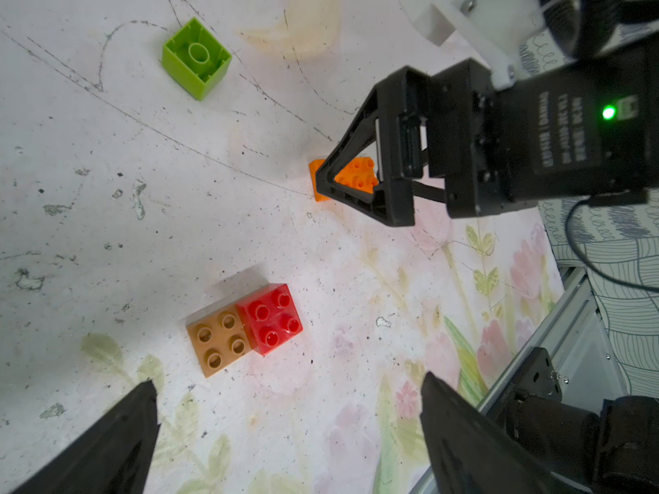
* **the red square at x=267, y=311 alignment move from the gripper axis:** 1.4 cm to the left, 2.5 cm down.
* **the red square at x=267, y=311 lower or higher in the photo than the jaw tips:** Higher.
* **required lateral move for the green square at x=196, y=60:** Left.
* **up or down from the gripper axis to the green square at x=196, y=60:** Up.
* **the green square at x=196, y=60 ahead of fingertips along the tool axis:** 14.6 cm.
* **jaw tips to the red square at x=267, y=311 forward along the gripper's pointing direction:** 7.0 cm.
